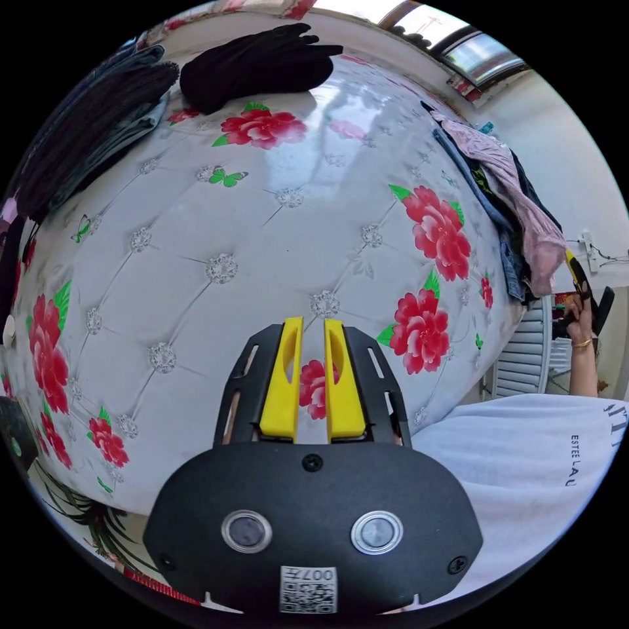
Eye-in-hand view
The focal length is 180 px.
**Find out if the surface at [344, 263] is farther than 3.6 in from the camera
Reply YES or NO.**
YES.

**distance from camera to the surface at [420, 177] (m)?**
Approx. 0.293 m.

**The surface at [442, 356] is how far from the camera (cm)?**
Approx. 25.7 cm.

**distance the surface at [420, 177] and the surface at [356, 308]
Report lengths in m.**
Approx. 0.354 m.

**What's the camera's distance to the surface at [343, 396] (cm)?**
Approx. 7.3 cm.

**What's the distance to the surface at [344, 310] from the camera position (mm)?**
Approx. 211 mm.

